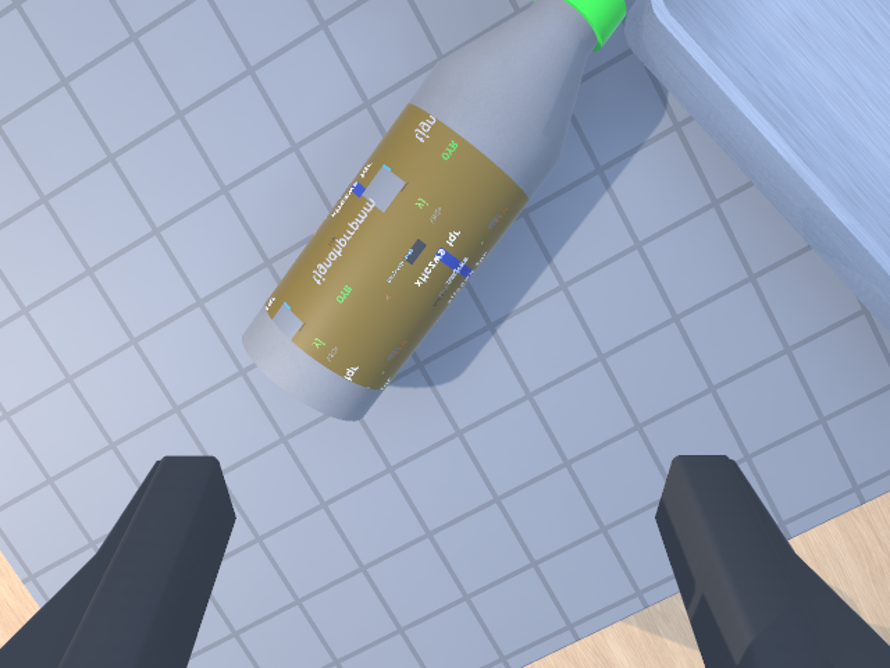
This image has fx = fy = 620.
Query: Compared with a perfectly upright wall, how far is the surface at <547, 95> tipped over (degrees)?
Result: 54 degrees
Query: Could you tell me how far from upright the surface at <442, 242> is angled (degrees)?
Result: 63 degrees
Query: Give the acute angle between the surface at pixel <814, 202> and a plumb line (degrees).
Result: 1 degree
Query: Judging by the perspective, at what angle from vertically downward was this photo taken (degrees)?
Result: 9 degrees
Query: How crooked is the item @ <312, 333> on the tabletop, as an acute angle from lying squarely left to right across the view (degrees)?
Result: 53 degrees
